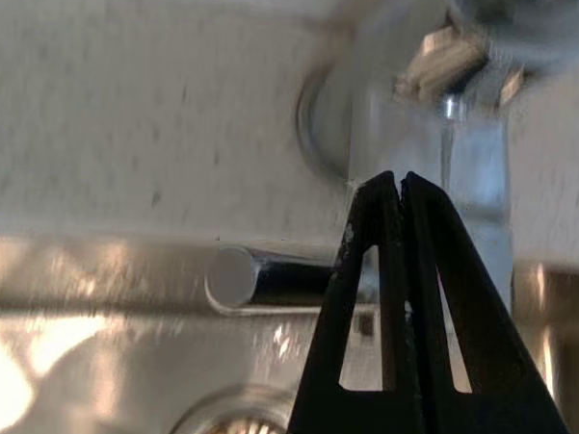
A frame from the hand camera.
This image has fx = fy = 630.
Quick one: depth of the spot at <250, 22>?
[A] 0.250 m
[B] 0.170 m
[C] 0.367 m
A
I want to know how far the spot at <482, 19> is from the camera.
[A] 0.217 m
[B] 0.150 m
B
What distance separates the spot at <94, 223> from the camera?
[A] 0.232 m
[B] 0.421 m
A
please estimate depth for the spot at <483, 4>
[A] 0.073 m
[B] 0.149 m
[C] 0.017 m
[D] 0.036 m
B
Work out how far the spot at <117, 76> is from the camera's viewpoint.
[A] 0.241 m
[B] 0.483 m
A
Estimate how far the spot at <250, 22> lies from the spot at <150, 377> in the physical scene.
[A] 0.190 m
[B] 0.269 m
B
